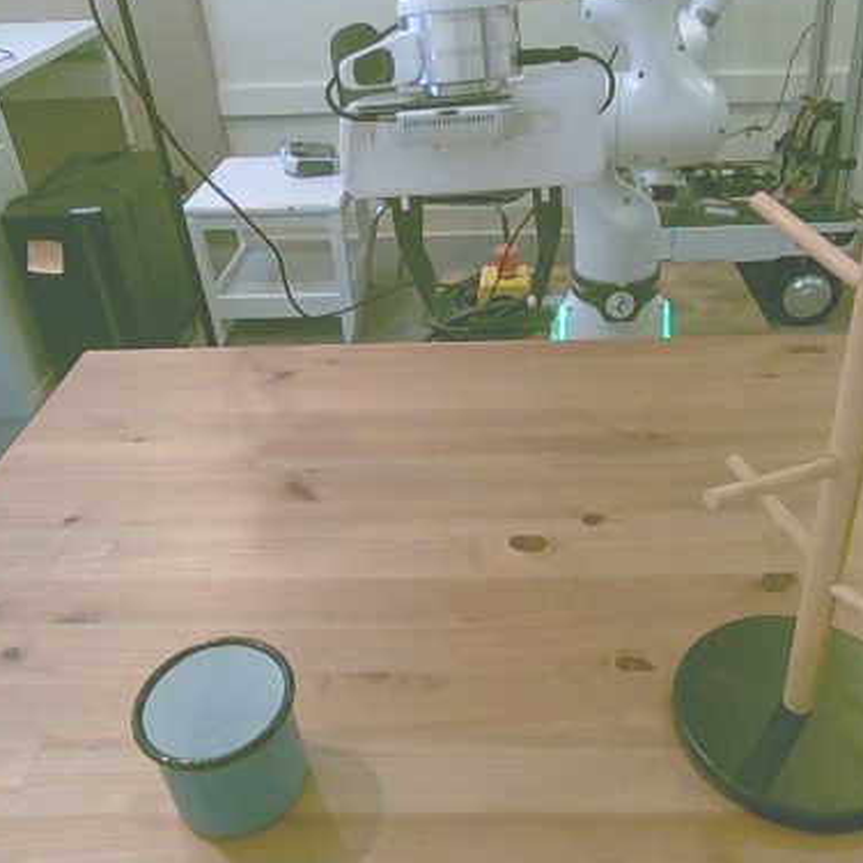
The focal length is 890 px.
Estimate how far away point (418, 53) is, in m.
0.615
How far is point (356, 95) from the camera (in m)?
0.647
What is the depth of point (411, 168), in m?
0.671
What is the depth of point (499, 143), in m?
0.653
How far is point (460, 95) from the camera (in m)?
0.635
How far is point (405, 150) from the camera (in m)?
0.667
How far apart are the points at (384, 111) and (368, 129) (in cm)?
2.0
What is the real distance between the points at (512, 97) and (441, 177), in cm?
7.9
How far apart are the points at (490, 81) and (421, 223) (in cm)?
12.1
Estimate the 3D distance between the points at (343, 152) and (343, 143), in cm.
0.7
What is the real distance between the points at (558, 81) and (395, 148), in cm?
13.1
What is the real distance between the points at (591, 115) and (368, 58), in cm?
16.4
